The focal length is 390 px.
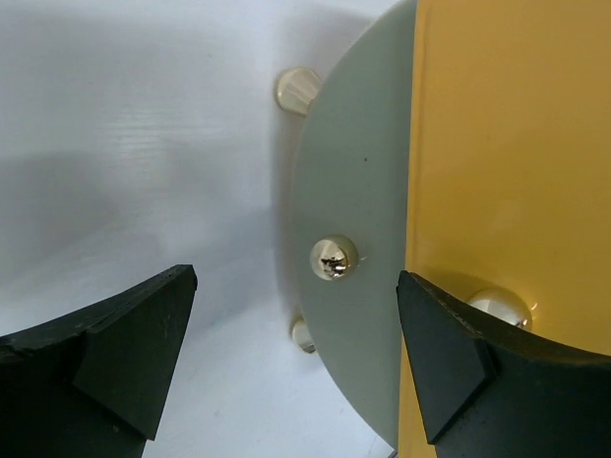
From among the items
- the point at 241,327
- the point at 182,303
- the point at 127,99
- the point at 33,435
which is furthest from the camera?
the point at 241,327

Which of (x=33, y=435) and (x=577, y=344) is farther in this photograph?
(x=577, y=344)

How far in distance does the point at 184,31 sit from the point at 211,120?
40mm

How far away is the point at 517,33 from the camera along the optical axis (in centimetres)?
11.3

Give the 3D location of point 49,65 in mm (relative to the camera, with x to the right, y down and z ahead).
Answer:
(-93, -59, 140)

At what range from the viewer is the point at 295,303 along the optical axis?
0.850 ft

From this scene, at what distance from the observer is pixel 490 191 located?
0.416 feet

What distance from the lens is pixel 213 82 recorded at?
0.617 feet

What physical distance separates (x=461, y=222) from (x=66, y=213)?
150 millimetres

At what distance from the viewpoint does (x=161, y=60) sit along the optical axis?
0.169 meters

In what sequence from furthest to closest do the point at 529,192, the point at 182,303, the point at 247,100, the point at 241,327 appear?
the point at 241,327
the point at 247,100
the point at 182,303
the point at 529,192

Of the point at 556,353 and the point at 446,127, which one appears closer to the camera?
the point at 556,353

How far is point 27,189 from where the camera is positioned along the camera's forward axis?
0.464 ft

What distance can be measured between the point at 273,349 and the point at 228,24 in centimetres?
18.9

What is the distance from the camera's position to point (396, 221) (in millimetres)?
159

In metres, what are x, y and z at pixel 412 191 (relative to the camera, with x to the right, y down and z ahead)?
(0.040, -0.014, 0.145)

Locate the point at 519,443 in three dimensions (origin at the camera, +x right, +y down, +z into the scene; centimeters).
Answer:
(3.8, 3.8, 6.6)

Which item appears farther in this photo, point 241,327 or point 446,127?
point 241,327

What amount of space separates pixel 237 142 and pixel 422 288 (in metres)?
0.128

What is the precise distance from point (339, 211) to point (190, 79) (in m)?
0.093

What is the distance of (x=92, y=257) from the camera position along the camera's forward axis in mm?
162

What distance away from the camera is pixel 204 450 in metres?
0.223

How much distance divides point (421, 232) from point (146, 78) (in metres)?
0.131
